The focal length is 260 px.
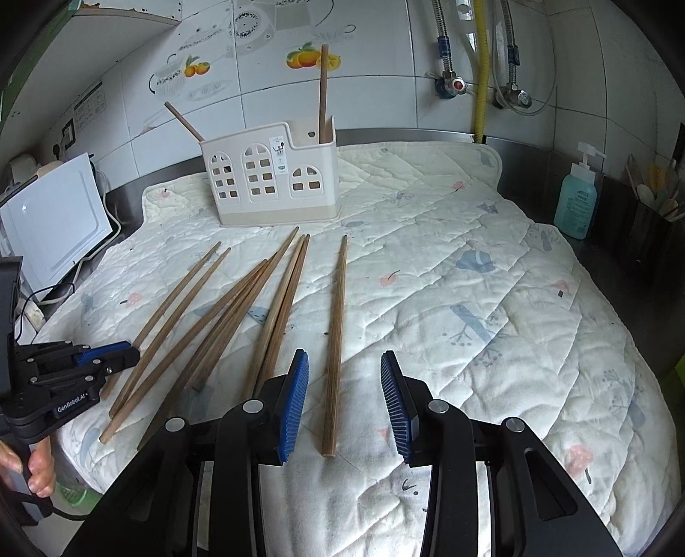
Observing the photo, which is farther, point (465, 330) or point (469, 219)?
point (469, 219)

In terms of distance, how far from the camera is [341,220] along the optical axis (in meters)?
0.352

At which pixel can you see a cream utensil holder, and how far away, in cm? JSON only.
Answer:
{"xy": [269, 180], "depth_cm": 32.1}

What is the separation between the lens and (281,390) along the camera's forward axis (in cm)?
9.0

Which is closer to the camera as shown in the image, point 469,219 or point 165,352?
point 165,352

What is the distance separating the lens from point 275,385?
94 millimetres

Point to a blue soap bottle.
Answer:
[575,205]

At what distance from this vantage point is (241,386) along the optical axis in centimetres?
15.9

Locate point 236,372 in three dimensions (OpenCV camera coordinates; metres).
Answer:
(-0.073, 0.057, 0.169)

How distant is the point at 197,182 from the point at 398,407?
1.858ft

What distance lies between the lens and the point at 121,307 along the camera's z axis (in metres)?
0.237

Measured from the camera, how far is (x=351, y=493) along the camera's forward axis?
0.102 meters

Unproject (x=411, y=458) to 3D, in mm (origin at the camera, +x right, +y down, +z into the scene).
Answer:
(21, 50, 66)

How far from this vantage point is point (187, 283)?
263 mm

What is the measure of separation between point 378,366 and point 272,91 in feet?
1.658

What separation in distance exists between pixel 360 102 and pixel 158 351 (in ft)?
1.613

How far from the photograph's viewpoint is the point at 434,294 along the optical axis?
8.36 inches

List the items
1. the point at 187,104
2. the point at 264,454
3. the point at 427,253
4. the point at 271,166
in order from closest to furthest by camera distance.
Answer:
the point at 264,454 → the point at 427,253 → the point at 271,166 → the point at 187,104

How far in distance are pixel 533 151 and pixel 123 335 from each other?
0.727 metres

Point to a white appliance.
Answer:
(51, 218)

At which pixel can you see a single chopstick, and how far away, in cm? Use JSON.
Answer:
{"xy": [336, 325], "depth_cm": 19.3}
